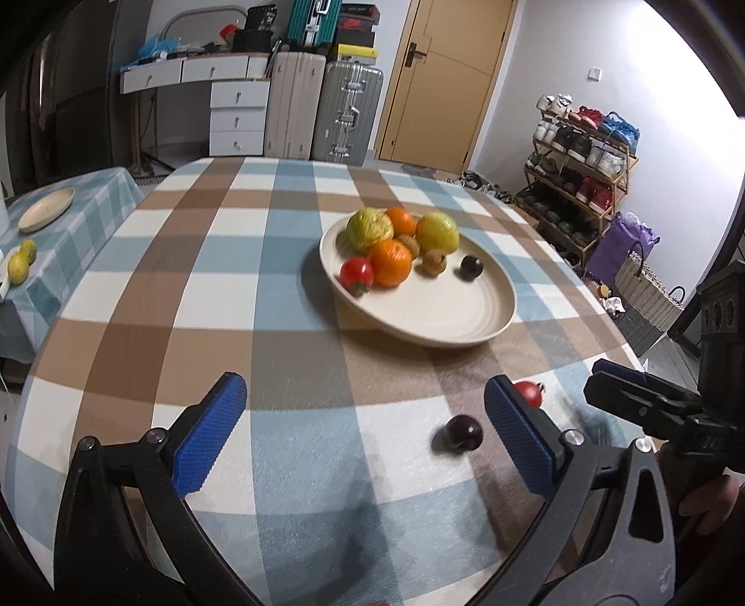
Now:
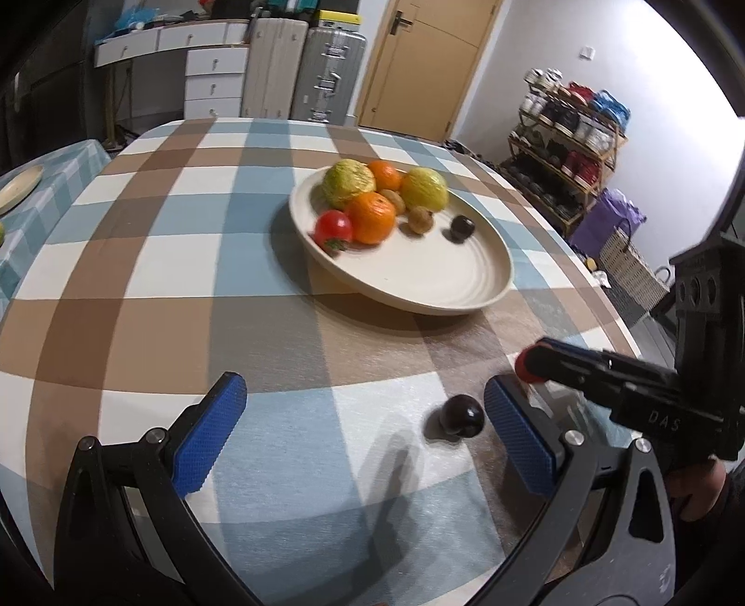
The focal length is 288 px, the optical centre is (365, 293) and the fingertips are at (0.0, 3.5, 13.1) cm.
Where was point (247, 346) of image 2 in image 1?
[284, 372]
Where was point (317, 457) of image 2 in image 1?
[341, 463]
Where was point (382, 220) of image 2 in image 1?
[400, 265]
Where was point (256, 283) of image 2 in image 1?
[290, 319]
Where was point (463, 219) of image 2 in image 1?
[473, 259]
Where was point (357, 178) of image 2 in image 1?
[377, 226]
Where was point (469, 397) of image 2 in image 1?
[470, 417]
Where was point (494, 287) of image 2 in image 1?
[499, 321]
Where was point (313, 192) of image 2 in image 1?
[338, 237]
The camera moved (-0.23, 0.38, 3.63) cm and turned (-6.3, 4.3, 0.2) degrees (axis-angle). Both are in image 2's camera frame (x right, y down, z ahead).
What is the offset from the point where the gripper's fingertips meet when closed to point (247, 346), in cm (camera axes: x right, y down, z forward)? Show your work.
In image 1: (284, 372)
Lens distortion: too large to triangulate
Depth by eye: about 16.3 cm
Right of the camera: about -7.2 cm
Down from the camera: about 3.2 cm
From the fingertips = (right, down, depth) - fingertips = (-7.2, 3.2, 16.3) - (0.0, 3.5, 13.1) = (-7.2, -0.3, 3.2) cm
Would the fingertips close on that exact spot? no
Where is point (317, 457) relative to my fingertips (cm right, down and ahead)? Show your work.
In image 1: (341, 463)
Lens distortion: too large to triangulate
Depth by eye: about 12.9 cm
Right of the camera: about -2.5 cm
Down from the camera: about 8.4 cm
From the fingertips = (right, down, depth) - fingertips = (-2.5, 8.4, 12.9) - (0.0, 3.5, 13.1) = (-2.5, 4.9, -0.2) cm
Would the fingertips close on that exact spot? no
